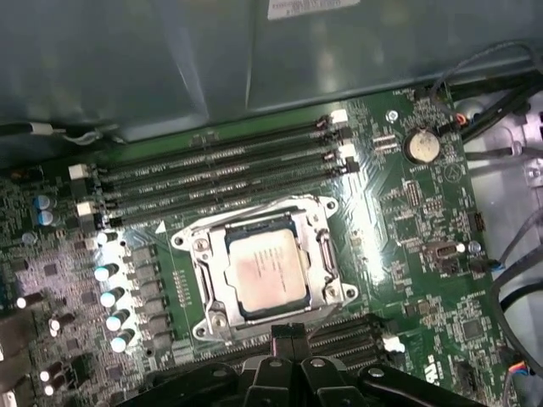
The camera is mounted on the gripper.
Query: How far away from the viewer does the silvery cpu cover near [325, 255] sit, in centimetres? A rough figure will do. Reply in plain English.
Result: The depth of the silvery cpu cover near [325, 255] is 20 centimetres.
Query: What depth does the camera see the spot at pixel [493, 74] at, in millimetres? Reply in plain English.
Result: The distance from the camera to the spot at pixel [493, 74] is 233 millimetres.
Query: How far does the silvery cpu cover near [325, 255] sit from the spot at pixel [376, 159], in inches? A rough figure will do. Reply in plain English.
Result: A string stretched from the spot at pixel [376, 159] to the silvery cpu cover near [325, 255] would measure 3 inches.
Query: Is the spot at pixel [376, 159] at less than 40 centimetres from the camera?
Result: yes
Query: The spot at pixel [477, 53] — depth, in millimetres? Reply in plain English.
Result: The estimated depth of the spot at pixel [477, 53] from the camera is 181 millimetres.
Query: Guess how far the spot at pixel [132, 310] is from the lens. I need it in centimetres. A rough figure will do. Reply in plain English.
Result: Along the camera's viewing axis, the spot at pixel [132, 310] is 20 centimetres out.
